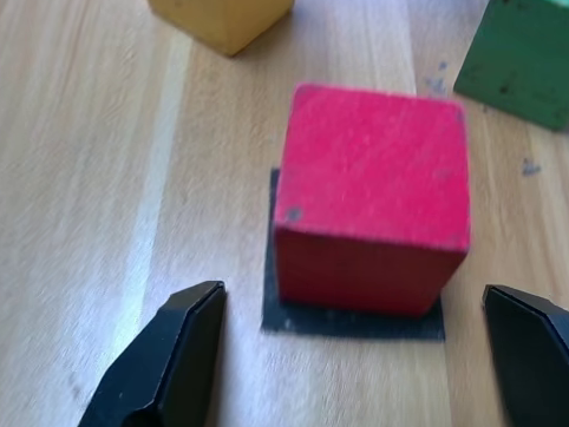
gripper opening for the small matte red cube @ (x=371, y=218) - 3.9cm.
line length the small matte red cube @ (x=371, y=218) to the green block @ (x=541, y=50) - 9.1cm.
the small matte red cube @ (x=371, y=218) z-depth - 9.3cm.
